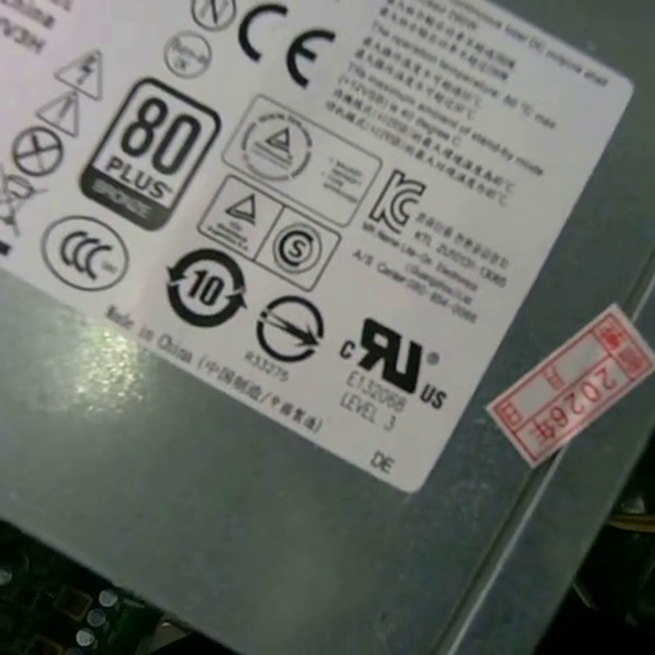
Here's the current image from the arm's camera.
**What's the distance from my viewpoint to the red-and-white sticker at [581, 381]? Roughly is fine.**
Approximately 0.05 meters

